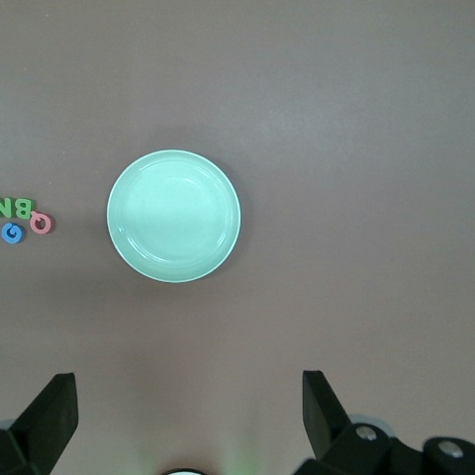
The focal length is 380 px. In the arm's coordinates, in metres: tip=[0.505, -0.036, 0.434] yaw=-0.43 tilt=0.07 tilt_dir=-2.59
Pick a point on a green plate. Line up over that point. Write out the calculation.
Green plate: pixel (174, 215)
Going straight down, the gripper lands at: (216, 228)
Offset right in the picture ≈ -0.064 m
Offset up in the picture ≈ 0.021 m
Picture right, in the arm's axes = (cos(yaw), sin(yaw)) = (cos(-0.43), sin(-0.43)) = (0.909, -0.417)
Picture up, in the arm's axes = (-sin(yaw), cos(yaw)) = (0.417, 0.909)
Move = offset right × picture right + offset up × picture up = -0.064 × (0.909, -0.417) + 0.021 × (0.417, 0.909) = (-0.049, 0.046) m
Goal = tip + move = (0.505, -0.036) + (-0.049, 0.046) = (0.456, 0.010) m
Length of the move = √((-0.049)² + 0.046²) = 0.067 m
Lined up before moving (within 0.02 m)? 0.067 ≥ 0.02, so no
